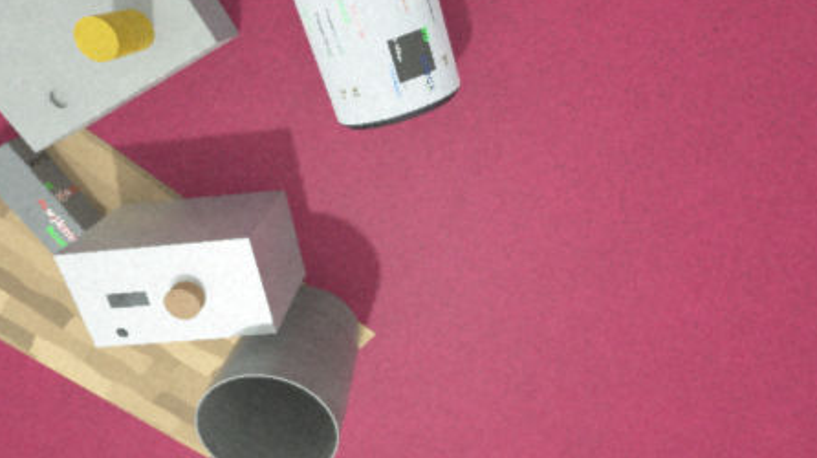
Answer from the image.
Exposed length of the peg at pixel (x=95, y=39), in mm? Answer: 40
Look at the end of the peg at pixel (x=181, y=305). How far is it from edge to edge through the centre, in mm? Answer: 22
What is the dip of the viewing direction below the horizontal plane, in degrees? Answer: 65
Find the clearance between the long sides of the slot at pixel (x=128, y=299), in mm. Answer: 11
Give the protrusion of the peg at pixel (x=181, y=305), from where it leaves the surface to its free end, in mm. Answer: 10
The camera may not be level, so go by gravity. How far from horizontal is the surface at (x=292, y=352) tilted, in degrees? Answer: 89
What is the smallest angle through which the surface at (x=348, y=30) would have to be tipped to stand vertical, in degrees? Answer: 78
